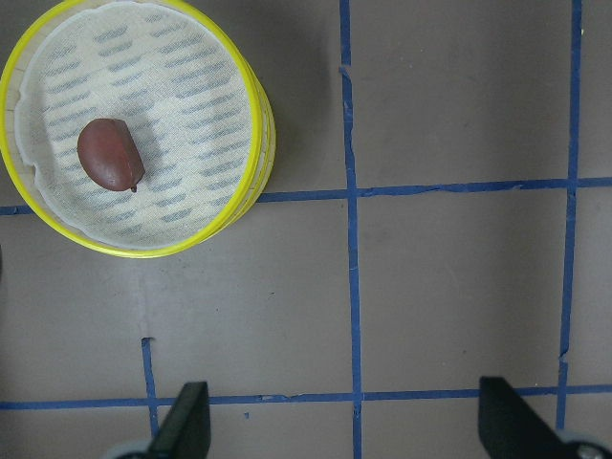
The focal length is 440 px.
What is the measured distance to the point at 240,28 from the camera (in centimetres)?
46.2

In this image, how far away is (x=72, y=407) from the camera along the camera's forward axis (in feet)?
1.758

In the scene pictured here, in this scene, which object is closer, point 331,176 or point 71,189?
point 71,189

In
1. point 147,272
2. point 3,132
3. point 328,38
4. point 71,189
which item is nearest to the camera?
point 3,132

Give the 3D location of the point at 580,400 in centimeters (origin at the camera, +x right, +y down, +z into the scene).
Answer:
(31.4, 19.7, 50.9)

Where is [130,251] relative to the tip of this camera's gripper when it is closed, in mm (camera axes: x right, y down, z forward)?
(-164, -39, 221)

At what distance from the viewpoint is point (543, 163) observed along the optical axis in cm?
47.1

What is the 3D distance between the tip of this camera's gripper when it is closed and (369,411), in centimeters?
39.8

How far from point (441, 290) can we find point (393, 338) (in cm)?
7.7

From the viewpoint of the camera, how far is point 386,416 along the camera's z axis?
521 millimetres

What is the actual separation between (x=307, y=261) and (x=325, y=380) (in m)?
0.142

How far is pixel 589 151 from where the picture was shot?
46.7 cm

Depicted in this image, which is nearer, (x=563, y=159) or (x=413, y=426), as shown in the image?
(x=563, y=159)

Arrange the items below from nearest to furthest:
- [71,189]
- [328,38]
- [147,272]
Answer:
1. [71,189]
2. [328,38]
3. [147,272]

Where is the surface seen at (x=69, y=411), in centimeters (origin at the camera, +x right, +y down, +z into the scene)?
(-28.9, 22.1, 53.7)

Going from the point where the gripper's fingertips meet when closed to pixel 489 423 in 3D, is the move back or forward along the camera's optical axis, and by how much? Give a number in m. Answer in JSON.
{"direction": "back", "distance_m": 0.023}

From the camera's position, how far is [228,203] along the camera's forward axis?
0.365m

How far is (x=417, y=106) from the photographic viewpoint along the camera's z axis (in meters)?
0.467

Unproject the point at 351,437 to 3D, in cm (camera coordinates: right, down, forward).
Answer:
(5.1, 24.7, 52.7)

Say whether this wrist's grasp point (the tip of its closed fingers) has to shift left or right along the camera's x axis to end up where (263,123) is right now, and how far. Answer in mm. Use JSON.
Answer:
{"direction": "left", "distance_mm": 49}

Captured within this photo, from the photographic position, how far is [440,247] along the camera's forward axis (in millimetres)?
489

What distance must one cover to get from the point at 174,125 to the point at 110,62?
7.6cm

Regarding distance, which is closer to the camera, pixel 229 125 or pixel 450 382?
pixel 229 125

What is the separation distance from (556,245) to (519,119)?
143 mm

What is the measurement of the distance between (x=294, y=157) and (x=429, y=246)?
0.583 ft

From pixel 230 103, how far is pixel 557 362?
452mm

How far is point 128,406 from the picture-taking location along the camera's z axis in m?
0.532
